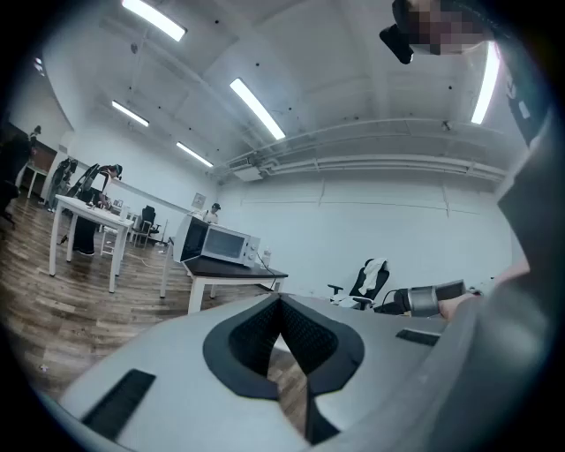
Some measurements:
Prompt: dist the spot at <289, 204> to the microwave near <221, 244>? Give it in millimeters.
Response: The microwave near <221, 244> lies at a distance from the spot at <289, 204> of about 2369 mm.

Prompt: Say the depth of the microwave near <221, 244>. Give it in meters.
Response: The distance from the camera to the microwave near <221, 244> is 0.967 m.

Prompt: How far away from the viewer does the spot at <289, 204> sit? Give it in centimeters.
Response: The spot at <289, 204> sits 315.6 cm from the camera.

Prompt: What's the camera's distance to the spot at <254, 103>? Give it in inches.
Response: The range from the camera to the spot at <254, 103> is 59.0 in.

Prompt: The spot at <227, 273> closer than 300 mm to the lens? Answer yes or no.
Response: no

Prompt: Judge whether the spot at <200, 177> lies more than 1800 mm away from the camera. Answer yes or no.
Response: yes

